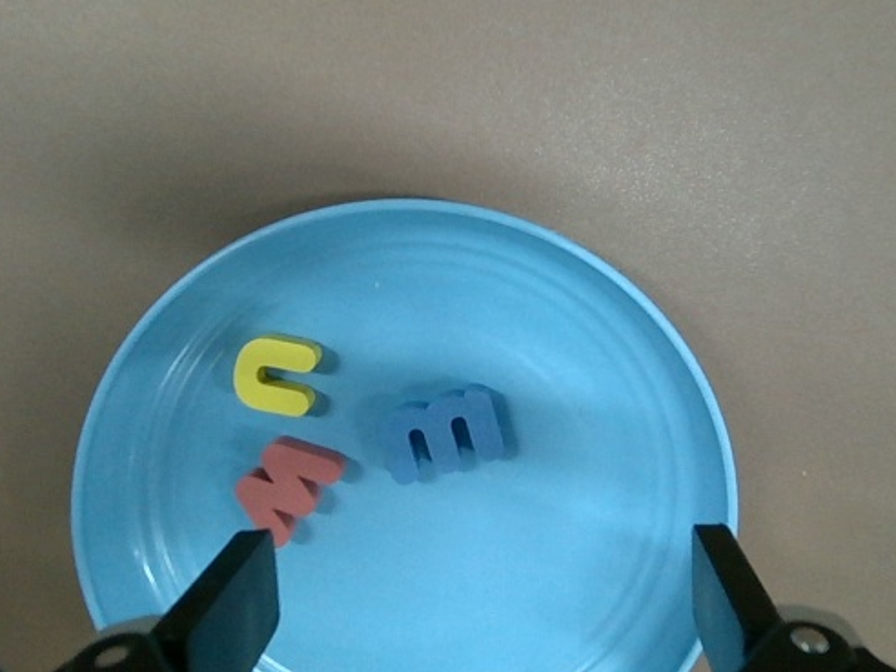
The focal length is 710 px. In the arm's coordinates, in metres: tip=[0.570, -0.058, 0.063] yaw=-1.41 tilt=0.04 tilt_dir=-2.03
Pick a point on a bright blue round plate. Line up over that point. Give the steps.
Bright blue round plate: at (518, 581)
Going straight down, the gripper lands at: (489, 449)
Gap right in the picture: about 0.008 m
Gap up in the picture: about -0.049 m
Picture right, in the arm's axes = (cos(yaw), sin(yaw)) = (cos(-1.41), sin(-1.41)) = (0.160, -0.987)
Picture up, in the arm's axes = (-sin(yaw), cos(yaw)) = (0.987, 0.160)
Move = gap right * picture right + gap up * picture up = 0.008 * (0.160, -0.987) + (-0.049) * (0.987, 0.160) = (-0.047, -0.016) m
Goal = tip + move = (0.570, -0.058) + (-0.047, -0.016) = (0.523, -0.074) m
Length of the move = sqrt((-0.047)^2 + (-0.016)^2) = 0.050 m
Already lined up (within 0.02 m)? 0.050 >= 0.02, so no
